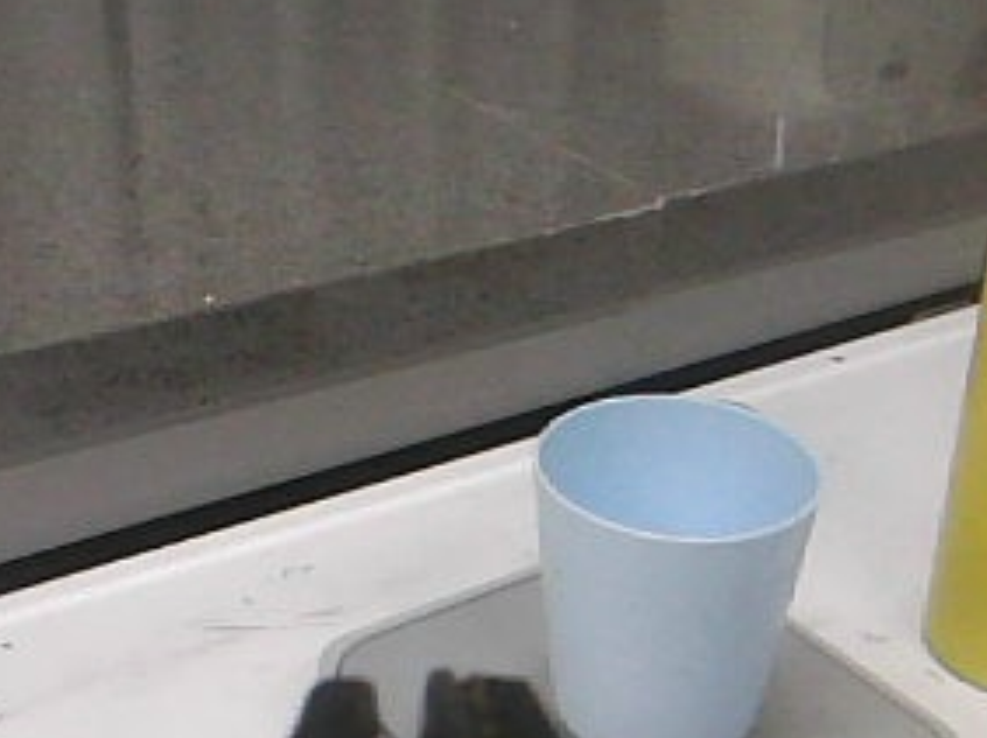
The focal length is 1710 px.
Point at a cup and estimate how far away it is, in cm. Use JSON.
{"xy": [673, 498], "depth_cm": 48.5}
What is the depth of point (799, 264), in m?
0.778
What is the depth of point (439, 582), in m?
0.624
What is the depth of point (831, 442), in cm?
72.1
